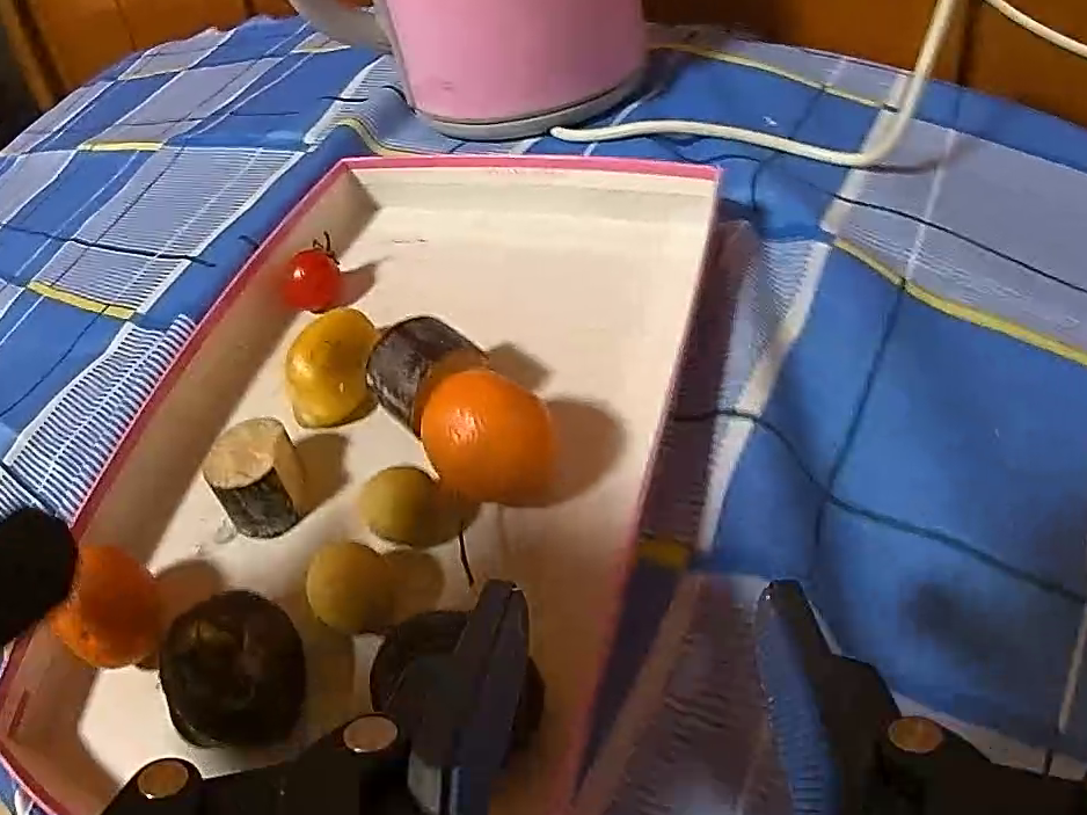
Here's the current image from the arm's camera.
Q1. How far does the blue checked cloth lie from the point of view of this shot? Use centimeters.
A1. 22.8

Q2. Give your best guess for how wide the orange fruit @ x=484, y=433 is. Use centimeters.
A2. 4.0

Q3. what's the real distance the blue checked cloth @ x=1058, y=433 to the orange fruit @ x=484, y=433
Use centimeters.
A3. 19.8

